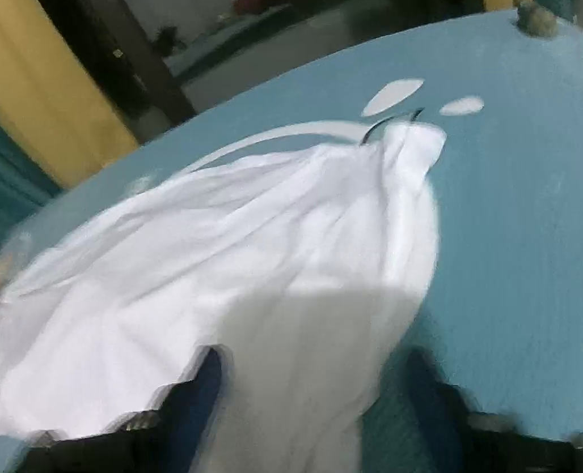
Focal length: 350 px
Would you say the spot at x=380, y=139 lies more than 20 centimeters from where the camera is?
yes
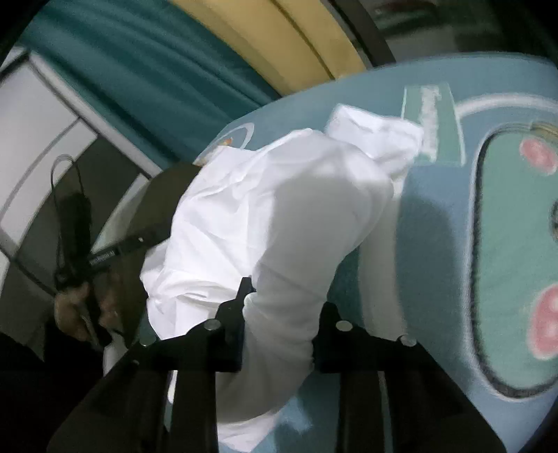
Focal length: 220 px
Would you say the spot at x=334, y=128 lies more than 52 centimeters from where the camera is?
no
